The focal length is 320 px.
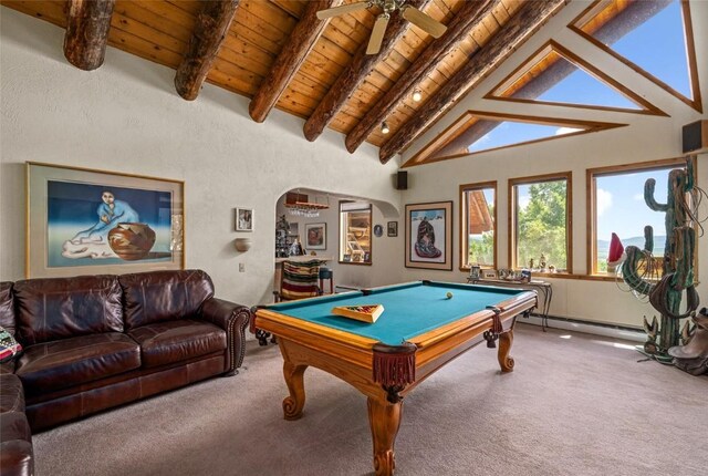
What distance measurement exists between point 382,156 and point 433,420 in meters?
4.98

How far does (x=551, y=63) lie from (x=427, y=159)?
8.06 feet

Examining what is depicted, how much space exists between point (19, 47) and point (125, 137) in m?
1.00

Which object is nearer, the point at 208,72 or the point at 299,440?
the point at 299,440

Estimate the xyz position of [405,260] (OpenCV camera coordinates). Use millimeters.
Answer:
(1097, 484, 6844)

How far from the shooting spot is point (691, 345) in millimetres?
3381

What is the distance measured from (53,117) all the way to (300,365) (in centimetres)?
323

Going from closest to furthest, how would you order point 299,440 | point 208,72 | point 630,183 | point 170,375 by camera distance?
point 299,440, point 170,375, point 208,72, point 630,183

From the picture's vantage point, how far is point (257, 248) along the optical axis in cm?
452

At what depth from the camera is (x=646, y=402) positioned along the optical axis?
105 inches

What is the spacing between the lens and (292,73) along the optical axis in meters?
3.80

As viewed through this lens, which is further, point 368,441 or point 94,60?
point 94,60

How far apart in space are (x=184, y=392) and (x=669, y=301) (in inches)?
204

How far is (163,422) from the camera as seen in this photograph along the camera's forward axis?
2395mm

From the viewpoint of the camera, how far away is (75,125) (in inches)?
122

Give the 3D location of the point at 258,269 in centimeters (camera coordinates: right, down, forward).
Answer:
(-135, 45, 454)

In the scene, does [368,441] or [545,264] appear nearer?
[368,441]

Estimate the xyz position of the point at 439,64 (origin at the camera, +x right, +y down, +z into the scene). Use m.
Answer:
(1.32, -2.66, 4.93)

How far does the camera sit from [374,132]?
6.00m

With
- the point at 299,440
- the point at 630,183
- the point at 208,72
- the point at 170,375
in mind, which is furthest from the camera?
the point at 630,183

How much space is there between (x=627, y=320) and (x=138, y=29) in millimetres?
6855

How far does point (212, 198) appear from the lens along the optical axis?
4059 mm

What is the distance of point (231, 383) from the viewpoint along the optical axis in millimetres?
3035
